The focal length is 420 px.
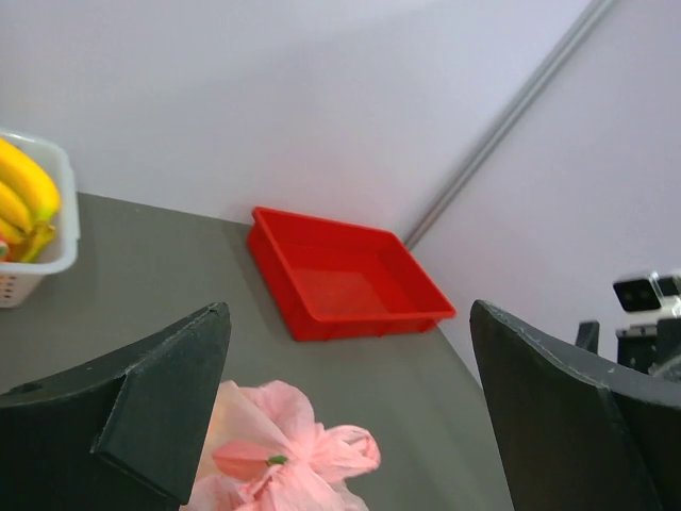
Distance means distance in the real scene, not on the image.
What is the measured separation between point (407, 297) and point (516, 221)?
1.032 feet

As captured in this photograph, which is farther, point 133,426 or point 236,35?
point 236,35

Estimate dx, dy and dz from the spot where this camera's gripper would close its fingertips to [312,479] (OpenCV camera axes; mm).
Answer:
(-31, 178, 216)

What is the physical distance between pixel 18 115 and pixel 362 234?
2.263 feet

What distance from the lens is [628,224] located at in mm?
798

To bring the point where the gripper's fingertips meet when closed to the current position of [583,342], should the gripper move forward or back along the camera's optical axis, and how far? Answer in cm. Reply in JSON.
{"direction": "forward", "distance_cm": 33.0}

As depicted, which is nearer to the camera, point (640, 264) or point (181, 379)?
point (181, 379)

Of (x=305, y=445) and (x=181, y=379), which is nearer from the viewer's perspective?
(x=181, y=379)

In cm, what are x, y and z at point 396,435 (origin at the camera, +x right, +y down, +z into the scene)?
(8.2, 29.1, 67.1)

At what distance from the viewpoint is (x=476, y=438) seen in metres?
0.781

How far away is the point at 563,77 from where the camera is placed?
0.925m

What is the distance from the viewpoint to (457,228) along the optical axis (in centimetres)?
108.3

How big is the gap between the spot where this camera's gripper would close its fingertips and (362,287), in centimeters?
81.0

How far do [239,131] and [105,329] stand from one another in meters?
0.398

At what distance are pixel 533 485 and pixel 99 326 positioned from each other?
0.564 metres

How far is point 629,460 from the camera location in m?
0.063

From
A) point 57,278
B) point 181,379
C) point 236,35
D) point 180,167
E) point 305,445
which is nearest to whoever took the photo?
point 181,379

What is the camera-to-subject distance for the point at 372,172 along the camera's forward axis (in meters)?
0.955

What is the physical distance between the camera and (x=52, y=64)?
0.554 m

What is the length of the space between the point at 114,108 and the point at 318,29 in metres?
0.345

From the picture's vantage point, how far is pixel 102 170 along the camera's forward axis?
0.678m

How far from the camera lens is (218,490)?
354mm

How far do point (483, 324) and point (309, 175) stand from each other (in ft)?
2.552

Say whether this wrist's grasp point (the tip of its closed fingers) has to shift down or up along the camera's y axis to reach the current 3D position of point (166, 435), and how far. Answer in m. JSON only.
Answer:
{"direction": "down", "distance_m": 0.024}

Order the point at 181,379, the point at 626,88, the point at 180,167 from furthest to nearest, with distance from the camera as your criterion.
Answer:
the point at 626,88
the point at 180,167
the point at 181,379

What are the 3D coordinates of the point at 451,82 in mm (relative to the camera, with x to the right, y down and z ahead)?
(225, -369, 878)

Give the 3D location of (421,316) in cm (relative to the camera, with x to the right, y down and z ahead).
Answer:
(15.7, 12.4, 85.8)
